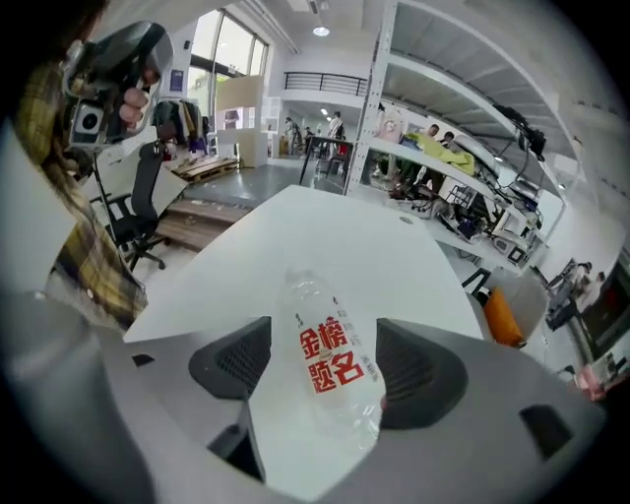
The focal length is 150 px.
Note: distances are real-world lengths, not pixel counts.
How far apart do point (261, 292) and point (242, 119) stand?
3606 mm

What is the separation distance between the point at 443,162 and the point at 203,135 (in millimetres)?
3873

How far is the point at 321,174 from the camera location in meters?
2.917

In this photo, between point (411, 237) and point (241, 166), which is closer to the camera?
point (411, 237)

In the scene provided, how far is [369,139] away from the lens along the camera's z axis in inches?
22.73

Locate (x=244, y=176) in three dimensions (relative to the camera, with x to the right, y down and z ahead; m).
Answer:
(-1.271, -1.157, 2.248)

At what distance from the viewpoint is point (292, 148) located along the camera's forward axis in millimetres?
4969

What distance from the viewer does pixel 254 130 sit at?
7.789 feet

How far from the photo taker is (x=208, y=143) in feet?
8.057

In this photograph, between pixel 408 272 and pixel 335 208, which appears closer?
pixel 408 272

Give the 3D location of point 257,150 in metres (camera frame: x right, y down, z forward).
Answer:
(-1.311, -2.007, 2.710)

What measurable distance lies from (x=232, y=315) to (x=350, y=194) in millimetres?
749

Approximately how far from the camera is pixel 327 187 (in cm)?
224.8

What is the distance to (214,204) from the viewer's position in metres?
1.541

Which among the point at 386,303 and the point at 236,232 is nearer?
the point at 386,303

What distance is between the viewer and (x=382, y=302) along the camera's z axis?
237mm

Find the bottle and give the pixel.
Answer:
[329, 364]

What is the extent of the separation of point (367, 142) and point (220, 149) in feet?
11.759
